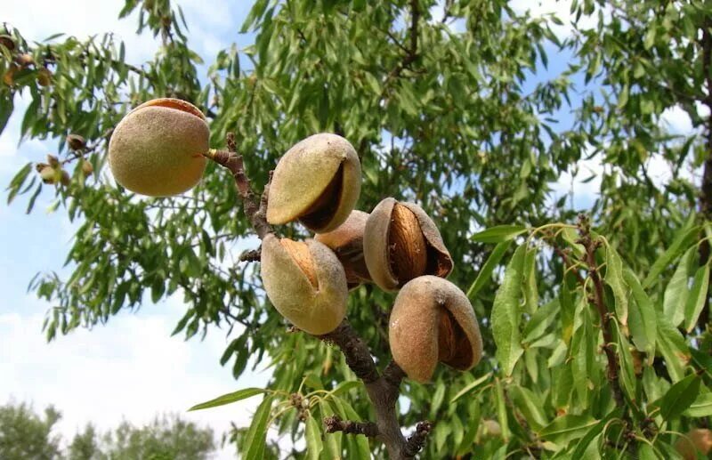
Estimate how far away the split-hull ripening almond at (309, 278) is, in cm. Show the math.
Edge pixels: (310, 238), (310, 334)
Real span ≈ 3.3 cm
Apparent span = 334 - 238 = 96 px
Focal length ≈ 780 px
Depth = focal length * real span / apparent span = 780 * 3.3 / 96 = 26.8 cm
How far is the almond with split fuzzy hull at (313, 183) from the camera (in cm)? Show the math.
Edge pixels: (318, 133), (318, 233)
Real span ≈ 3.7 cm
Apparent span = 233 - 133 = 100 px
Depth = focal length * real span / apparent span = 780 * 3.7 / 100 = 28.9 cm
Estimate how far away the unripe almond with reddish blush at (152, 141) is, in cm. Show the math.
Edge pixels: (108, 148), (209, 148)
Real span ≈ 4.0 cm
Apparent span = 209 - 108 = 101 px
Depth = focal length * real span / apparent span = 780 * 4.0 / 101 = 30.9 cm
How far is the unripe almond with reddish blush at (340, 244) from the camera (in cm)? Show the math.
Edge pixels: (352, 210), (352, 288)
Real span ≈ 3.1 cm
Apparent span = 288 - 210 = 78 px
Depth = focal length * real span / apparent span = 780 * 3.1 / 78 = 31.0 cm
